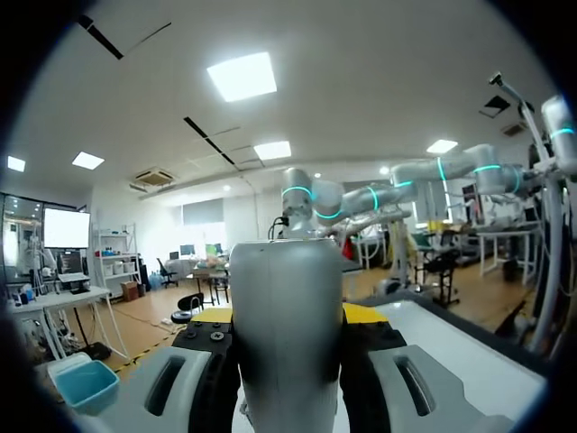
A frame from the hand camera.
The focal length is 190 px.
* **the point at (450, 166) z distance from camera:** 1.6 feet
* **the point at (284, 142) z distance from camera:** 9.8 feet
* **the point at (179, 161) z distance from camera:** 9.6 feet
* **the point at (377, 172) z distance from camera:** 15.1 feet
* **the point at (139, 195) z distance from camera:** 12.6 feet
* **the point at (394, 161) z distance from camera:** 12.8 feet
